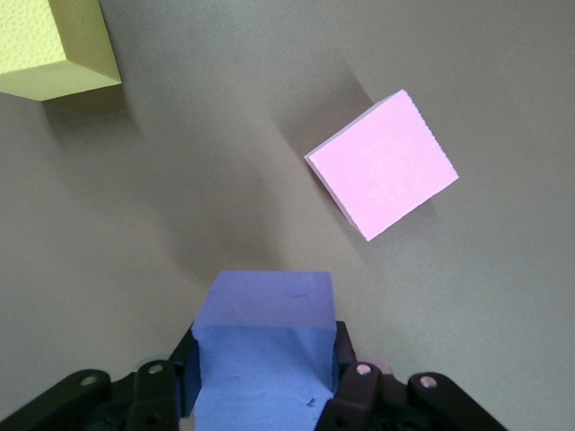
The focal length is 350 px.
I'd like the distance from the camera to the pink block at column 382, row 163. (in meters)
0.19 meters

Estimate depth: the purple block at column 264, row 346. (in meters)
0.14 meters

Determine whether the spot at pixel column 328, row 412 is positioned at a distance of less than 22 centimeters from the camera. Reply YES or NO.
YES

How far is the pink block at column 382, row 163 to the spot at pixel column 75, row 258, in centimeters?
23 centimeters

